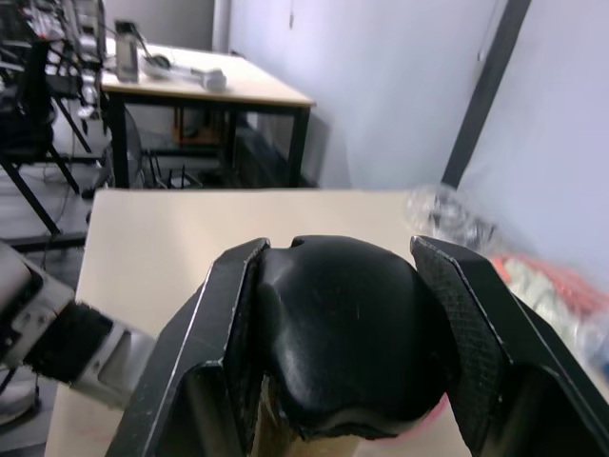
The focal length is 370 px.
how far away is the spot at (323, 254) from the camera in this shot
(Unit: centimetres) 8.0 centimeters.
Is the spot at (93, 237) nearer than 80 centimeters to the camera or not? Yes.
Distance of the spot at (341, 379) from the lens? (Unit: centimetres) 6.4 centimeters.
